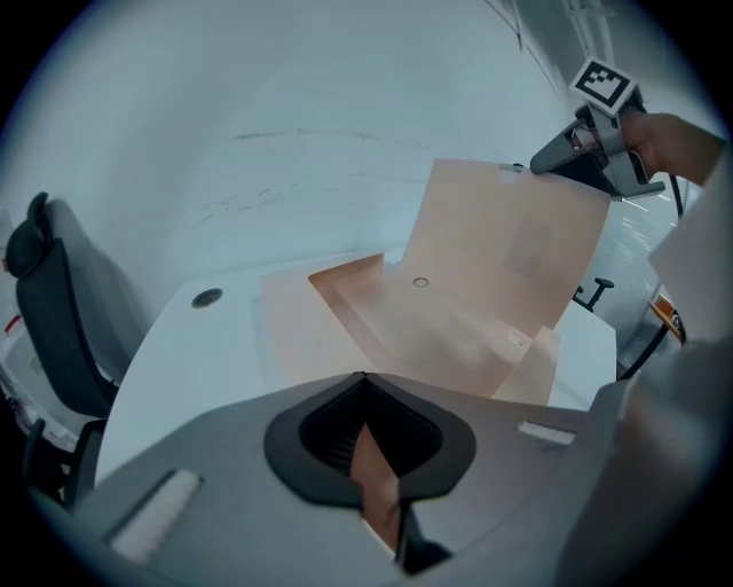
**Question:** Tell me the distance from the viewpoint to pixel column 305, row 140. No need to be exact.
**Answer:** 12in

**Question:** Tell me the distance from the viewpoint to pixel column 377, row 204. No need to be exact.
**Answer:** 18in

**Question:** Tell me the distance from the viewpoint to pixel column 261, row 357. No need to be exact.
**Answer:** 7in

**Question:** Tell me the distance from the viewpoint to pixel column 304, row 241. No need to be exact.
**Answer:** 17in

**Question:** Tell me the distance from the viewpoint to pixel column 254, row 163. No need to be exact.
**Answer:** 11in

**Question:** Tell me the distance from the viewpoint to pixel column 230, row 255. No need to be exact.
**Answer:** 14in

